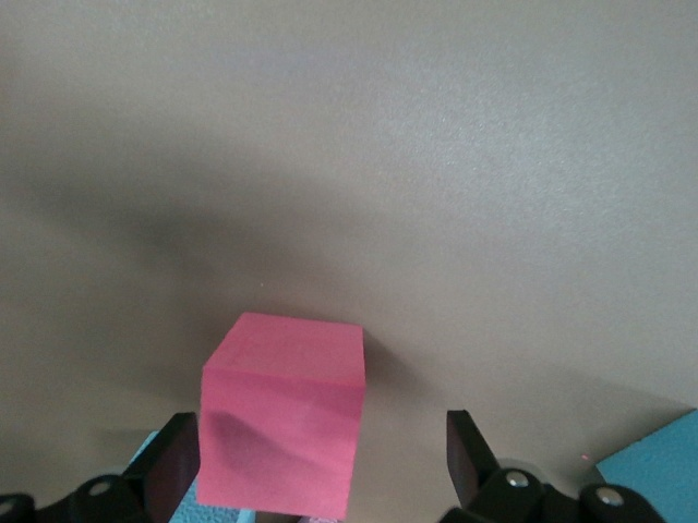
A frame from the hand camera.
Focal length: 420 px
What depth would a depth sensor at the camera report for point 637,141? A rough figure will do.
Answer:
18 centimeters
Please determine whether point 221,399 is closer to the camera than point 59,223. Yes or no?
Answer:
Yes
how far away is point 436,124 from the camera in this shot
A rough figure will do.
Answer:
19 centimeters
